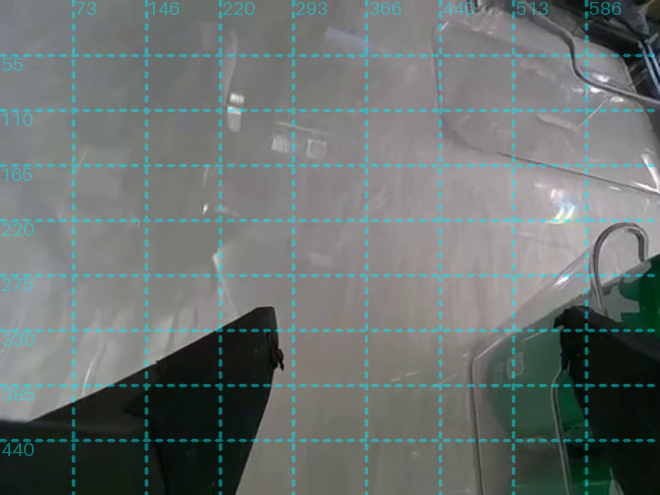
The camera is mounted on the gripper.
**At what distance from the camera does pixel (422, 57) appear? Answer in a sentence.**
From where the picture was taken, pixel (422, 57) is about 37 centimeters away.

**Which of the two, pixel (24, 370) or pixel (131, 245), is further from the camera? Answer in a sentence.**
Ranking pixel (24, 370) and pixel (131, 245) by depth, the farther comes out as pixel (131, 245).

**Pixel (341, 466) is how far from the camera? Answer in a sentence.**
Along the camera's viewing axis, pixel (341, 466) is 20 centimeters out.

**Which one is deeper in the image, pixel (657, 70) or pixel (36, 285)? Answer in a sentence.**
Comparing pixel (36, 285) with pixel (657, 70), the object at greater depth is pixel (657, 70).

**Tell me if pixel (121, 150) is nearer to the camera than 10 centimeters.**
Nope.

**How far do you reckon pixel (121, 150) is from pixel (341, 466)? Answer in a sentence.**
The segment joining pixel (121, 150) and pixel (341, 466) has a length of 20 centimeters.

